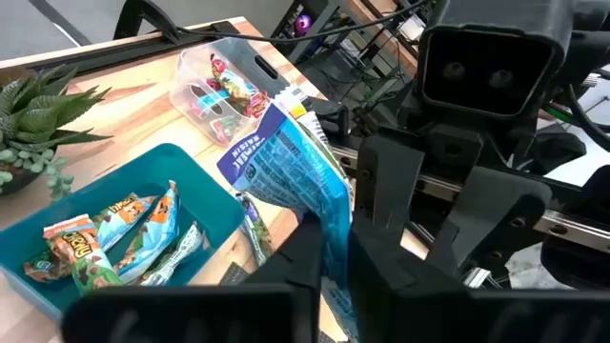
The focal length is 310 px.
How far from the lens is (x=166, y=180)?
37.3 centimetres

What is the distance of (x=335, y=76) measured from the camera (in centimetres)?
262.3

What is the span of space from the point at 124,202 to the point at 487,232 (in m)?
0.334

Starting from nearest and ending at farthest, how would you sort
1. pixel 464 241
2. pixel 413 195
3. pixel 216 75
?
pixel 464 241 → pixel 413 195 → pixel 216 75

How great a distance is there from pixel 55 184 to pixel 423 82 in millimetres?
313

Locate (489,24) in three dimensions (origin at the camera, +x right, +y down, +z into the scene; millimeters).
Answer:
(64, -53, 108)

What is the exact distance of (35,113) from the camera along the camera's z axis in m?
0.250

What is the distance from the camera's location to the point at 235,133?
1.556 ft

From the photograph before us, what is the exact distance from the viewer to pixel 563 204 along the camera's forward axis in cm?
13.4

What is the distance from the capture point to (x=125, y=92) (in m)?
0.430

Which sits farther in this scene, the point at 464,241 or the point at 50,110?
the point at 50,110

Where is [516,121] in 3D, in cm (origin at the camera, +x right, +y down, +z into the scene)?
(9.0, -2.3, 13.2)

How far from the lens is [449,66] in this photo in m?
0.125

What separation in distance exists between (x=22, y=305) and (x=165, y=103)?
0.301m

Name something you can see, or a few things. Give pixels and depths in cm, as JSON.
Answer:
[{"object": "blue bin", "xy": [205, 191], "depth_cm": 36.8}]

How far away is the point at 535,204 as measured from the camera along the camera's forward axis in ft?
0.401

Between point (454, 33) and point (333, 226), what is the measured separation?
85 mm

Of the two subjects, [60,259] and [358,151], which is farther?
[60,259]
